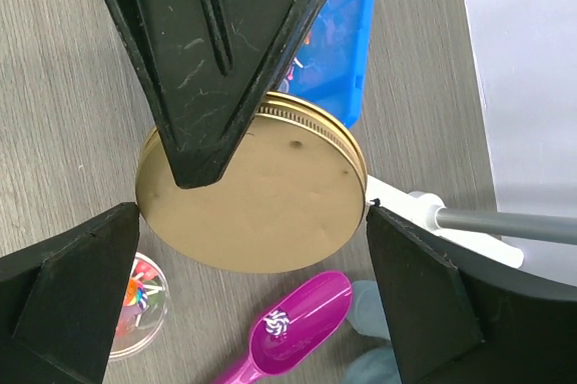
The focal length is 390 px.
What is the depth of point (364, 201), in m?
0.14
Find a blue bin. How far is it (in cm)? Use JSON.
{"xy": [328, 73], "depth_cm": 37.1}
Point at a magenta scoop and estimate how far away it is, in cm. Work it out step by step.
Pixel: (290, 330)
Edge pixels: (252, 327), (290, 369)
Apparent size = √((290 - 252)² + (369 - 327)²) = 57 px
Real size ≈ 5.3 cm
Depth = focal length × real size / apparent size = 390 × 5.3 / 57 = 36.3 cm
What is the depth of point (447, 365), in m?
0.09
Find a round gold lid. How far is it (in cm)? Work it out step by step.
Pixel: (284, 207)
Edge pixels: (148, 223), (362, 155)
Apparent size = √((362 - 148)² + (223 - 155)²) = 225 px
Real size ≈ 8.3 cm
Depth = focal length × real size / apparent size = 390 × 8.3 / 225 = 14.4 cm
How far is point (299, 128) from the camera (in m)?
0.12
